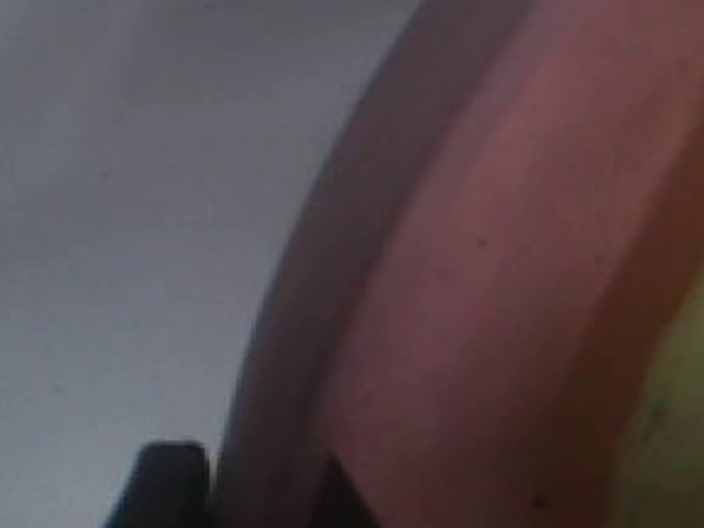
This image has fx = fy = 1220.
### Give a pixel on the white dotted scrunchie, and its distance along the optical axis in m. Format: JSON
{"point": null, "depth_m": null}

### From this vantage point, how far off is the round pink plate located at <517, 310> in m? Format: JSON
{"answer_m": 0.118}

